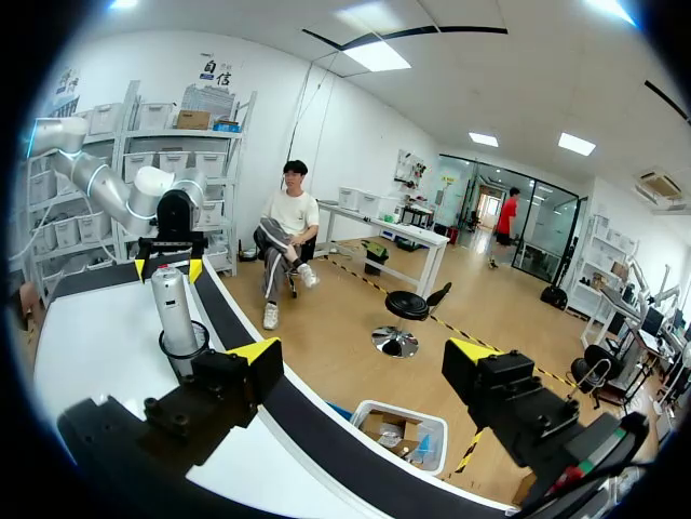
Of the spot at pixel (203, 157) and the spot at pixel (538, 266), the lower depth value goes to the spot at pixel (203, 157).
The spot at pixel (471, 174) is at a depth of five hundred twenty-six centimetres.
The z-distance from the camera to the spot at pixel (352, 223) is three hundred ninety-nine centimetres.
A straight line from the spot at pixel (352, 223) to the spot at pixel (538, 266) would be four hundred ninety-six centimetres long.
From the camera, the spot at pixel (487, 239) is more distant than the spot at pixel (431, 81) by three hundred one centimetres.
